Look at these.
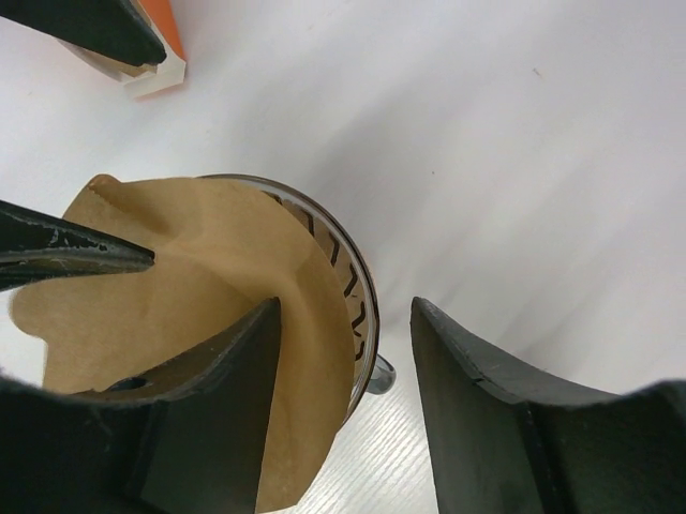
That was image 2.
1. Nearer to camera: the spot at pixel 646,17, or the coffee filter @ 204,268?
The coffee filter @ 204,268.
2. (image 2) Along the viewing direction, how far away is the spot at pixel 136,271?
140mm.
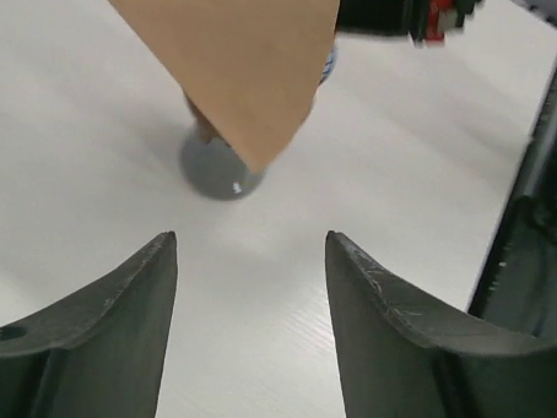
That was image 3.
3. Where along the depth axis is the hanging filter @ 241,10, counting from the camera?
190mm.
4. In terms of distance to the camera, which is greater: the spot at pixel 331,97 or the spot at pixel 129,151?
The spot at pixel 331,97.
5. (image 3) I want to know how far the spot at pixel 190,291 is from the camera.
431mm.
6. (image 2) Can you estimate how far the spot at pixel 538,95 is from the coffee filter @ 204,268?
292mm.
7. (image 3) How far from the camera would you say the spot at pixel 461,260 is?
518mm.
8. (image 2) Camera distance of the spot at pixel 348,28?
324mm.
